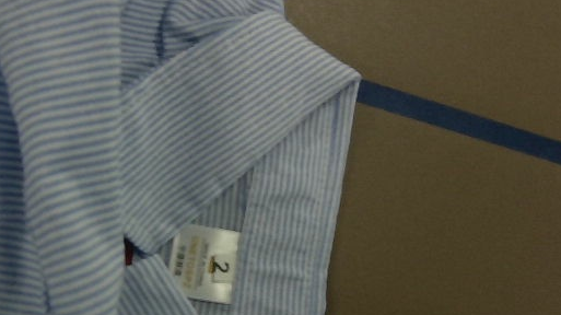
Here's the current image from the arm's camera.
Estimate how far from the lens the white label at (x=203, y=253) is.
18.0 centimeters.

gripper aperture needed for the white label at (x=203, y=253)?
2.3 centimeters.

